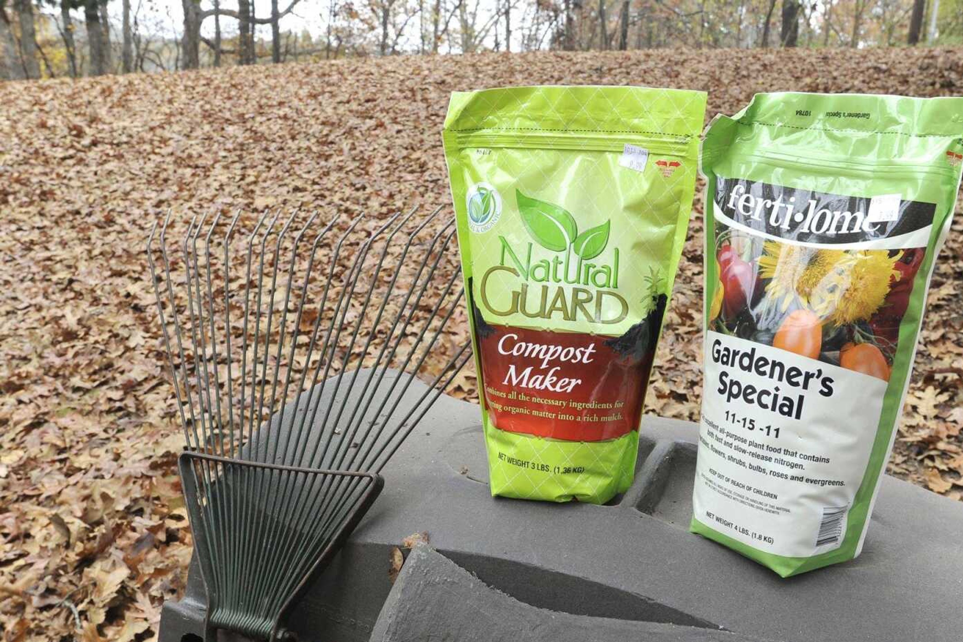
The ferti-lome gardener's special bag at pixel (x=814, y=312) — depth? A rough figure will do.
Roughly 25 inches
Distance of the spot at pixel (x=890, y=595) from the lens? A rough figure will do.
Roughly 27 inches
Can you tell how far the spot at pixel (x=410, y=627) is from the camera? A rough figure will do.
Roughly 24 inches
From the camera's point of view, is the spot at pixel (x=840, y=122) more than 10 inches away? Yes or no?
Yes
Estimate the camera's range to the spot at pixel (x=608, y=592). A rough figure will do.
Roughly 27 inches
Compute the norm of the vector from the spot at pixel (x=890, y=595) to the ferti-lome gardener's special bag at pixel (x=814, y=312). A rough figure will do.
Roughly 8 inches
